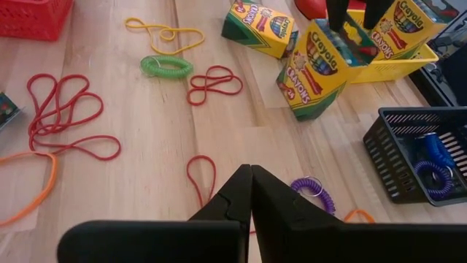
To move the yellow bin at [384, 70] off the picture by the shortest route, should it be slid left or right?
Right
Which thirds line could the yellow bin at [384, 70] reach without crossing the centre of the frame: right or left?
Right
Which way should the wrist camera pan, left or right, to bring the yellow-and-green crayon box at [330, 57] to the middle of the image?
Right
